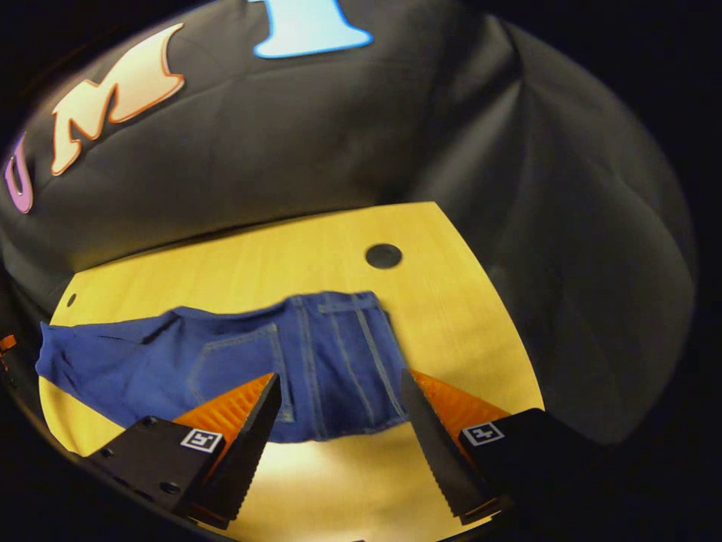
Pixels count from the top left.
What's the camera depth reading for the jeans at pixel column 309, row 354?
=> Approx. 208 millimetres
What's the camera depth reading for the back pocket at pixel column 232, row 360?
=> Approx. 199 millimetres
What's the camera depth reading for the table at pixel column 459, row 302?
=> Approx. 273 millimetres
